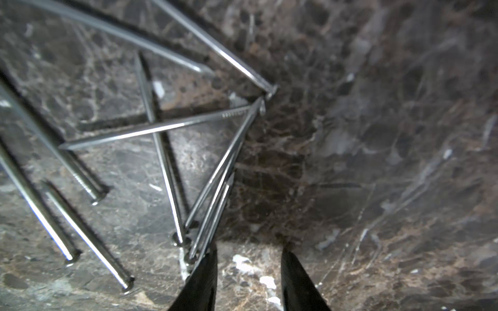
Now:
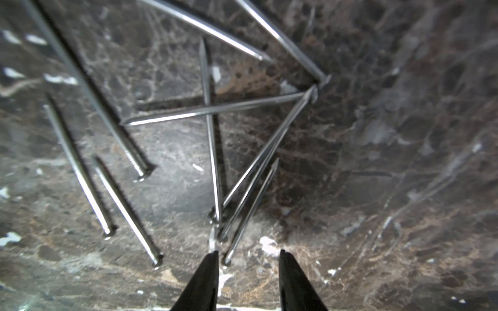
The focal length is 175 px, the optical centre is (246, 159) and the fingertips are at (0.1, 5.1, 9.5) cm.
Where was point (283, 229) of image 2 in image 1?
[256, 247]
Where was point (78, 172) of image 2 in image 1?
[28, 198]
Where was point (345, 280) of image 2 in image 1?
[328, 295]
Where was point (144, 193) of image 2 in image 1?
[104, 216]
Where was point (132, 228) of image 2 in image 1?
[95, 253]
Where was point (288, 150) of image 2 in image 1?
[248, 165]
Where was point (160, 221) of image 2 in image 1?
[125, 244]
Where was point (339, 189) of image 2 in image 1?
[308, 203]
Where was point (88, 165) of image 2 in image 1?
[39, 190]
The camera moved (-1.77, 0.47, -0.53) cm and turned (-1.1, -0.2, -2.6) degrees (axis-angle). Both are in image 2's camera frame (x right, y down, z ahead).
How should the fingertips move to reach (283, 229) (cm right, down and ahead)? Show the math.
Match in image 1: (256, 247)
Lens distortion: small
With the camera's turn undone = (256, 247) rotated by (1.1, 0.2, 2.6) degrees = (253, 243)
Parallax in x = 253 − 283 = -30 px
Pixels from centre = 253 − 246 = 7 px
Depth = (focal length × move right − pixels from centre × move ahead) / parallax = (175 × (-1.77) − 7 × (-0.53)) / (-30) = (-309.75 − (-3.71)) / (-30) = -306.04 / (-30) = 10.2 cm
Right of the camera ≈ 2.2 cm
Down from the camera ≈ 3.8 cm
Offset = (right, down, depth) − fingertips = (2.2, 3.8, 10.2) − (0.1, 5.1, 9.5) = (2.1, -1.3, 0.7) cm
Would the fingertips close on that exact spot? maybe
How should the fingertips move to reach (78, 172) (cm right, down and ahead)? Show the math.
Match in image 1: (28, 198)
Lens distortion: small
With the camera's turn undone = (28, 198) rotated by (1.1, 0.2, 2.6) degrees = (29, 185)
Parallax in x = 29 − 78 = -49 px
Pixels from centre = 29 − 246 = -217 px
Depth = (focal length × move right − pixels from centre × move ahead) / parallax = (175 × (-1.77) − (-217) × (-0.53)) / (-49) = (-309.75 − 115.01) / (-49) = -424.76 / (-49) = 8.7 cm
Right of the camera = (x − centre x) × depth / focal length = (78 − 246) × 8.7 / 175 = -8.4 cm
Down from the camera = (y − centre y) × depth / focal length = (172 − 159) × 8.7 / 175 = 0.6 cm
Offset = (right, down, depth) − fingertips = (-8.4, 0.6, 8.7) − (0.1, 5.1, 9.5) = (-8.5, -4.5, -0.8) cm
Would the fingertips close on that exact spot? no
